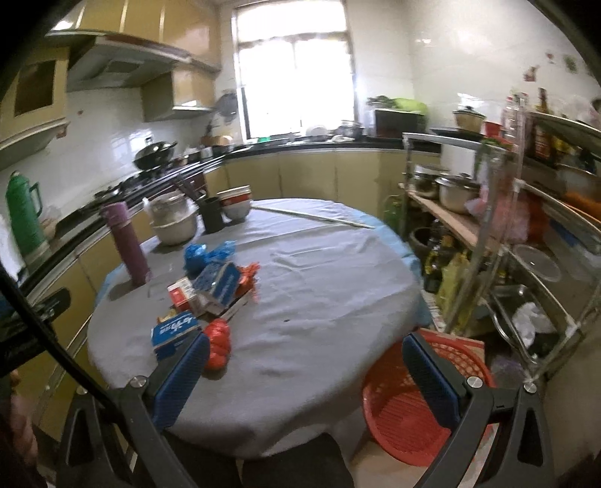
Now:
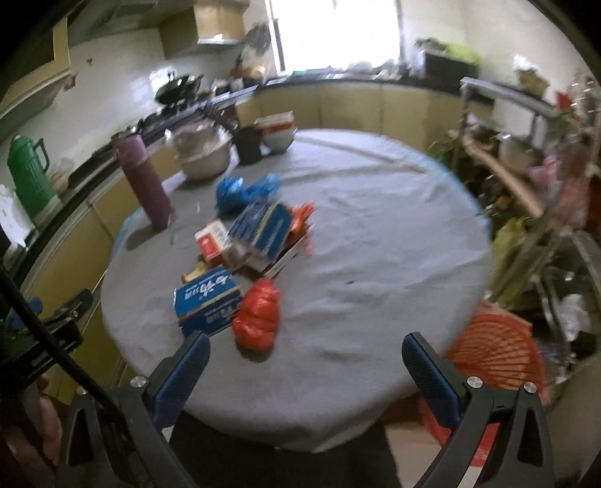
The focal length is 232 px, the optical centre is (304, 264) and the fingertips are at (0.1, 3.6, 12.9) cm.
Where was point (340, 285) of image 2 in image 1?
[279, 323]
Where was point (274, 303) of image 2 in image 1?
[226, 335]
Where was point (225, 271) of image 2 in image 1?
[190, 314]
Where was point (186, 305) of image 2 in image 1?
[160, 338]
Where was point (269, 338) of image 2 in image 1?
[222, 360]
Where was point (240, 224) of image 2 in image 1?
[201, 279]
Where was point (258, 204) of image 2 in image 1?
[216, 263]
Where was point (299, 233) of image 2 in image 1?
[247, 286]
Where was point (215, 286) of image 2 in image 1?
[183, 324]
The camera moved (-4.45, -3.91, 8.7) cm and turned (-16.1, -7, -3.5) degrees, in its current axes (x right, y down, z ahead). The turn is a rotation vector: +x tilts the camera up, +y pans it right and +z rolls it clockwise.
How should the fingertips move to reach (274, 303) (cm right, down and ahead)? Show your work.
In image 1: (226, 335)
Lens distortion: too large to triangulate
Depth ≈ 25.3 cm
Right of the camera = (x − centre x) × depth ÷ focal length = (274 − 304) × 25.3 ÷ 232 = -3.3 cm
Down from the camera = (y − centre y) × depth ÷ focal length = (303 − 264) × 25.3 ÷ 232 = 4.3 cm
Offset = (right, down, depth) − fingertips = (-3.3, 4.3, 25.3) − (0.1, 3.6, 12.9) = (-3.4, 0.7, 12.4) cm
Between the fingers? no
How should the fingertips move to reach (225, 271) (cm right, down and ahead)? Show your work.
In image 1: (190, 314)
Lens distortion: too large to triangulate
Depth ≈ 28.9 cm
Right of the camera ≈ -10.2 cm
Down from the camera ≈ 0.9 cm
Offset = (right, down, depth) − fingertips = (-10.2, 0.9, 28.9) − (0.1, 3.6, 12.9) = (-10.3, -2.7, 16.0) cm
Between the fingers? no
